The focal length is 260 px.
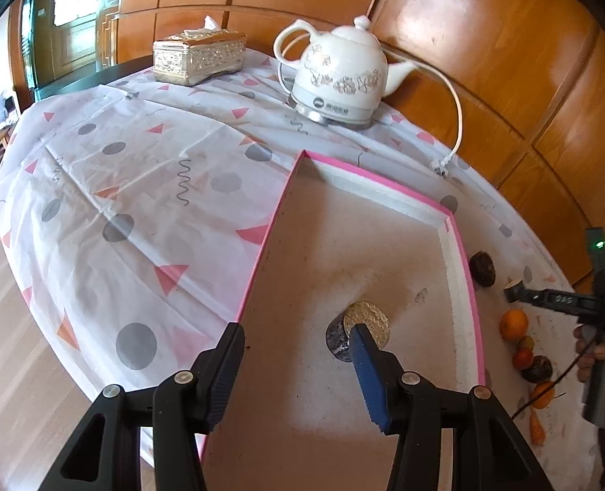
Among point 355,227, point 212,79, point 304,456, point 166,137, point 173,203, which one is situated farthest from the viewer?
point 212,79

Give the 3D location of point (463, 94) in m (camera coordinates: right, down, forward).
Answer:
(0.300, -0.287, 0.340)

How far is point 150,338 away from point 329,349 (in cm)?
11.6

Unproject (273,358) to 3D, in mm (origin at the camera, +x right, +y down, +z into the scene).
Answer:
(-18, 69, 144)

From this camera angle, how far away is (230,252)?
7.24 inches

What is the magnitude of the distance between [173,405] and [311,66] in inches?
16.19

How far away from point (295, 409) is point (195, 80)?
20.01 inches

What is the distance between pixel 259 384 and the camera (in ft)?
0.43

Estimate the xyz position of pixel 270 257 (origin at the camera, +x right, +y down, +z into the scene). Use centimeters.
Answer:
(-2.4, 0.9, 18.7)

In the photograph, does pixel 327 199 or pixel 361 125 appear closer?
pixel 327 199

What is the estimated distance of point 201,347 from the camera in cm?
13.7

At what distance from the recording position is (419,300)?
8.00 inches

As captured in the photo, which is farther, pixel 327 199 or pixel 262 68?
pixel 262 68

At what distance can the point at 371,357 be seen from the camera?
0.278 feet

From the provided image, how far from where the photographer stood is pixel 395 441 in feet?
0.41

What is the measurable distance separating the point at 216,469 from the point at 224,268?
0.14 metres

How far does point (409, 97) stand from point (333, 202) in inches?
13.57

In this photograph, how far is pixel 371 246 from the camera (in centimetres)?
22.4

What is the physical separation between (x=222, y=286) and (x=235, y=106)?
291mm

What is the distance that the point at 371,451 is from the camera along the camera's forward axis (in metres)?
0.12

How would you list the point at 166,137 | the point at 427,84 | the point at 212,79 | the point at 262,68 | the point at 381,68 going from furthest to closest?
1. the point at 262,68
2. the point at 212,79
3. the point at 427,84
4. the point at 381,68
5. the point at 166,137

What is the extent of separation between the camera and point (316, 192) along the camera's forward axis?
247 mm

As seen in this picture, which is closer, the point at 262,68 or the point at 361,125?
the point at 361,125
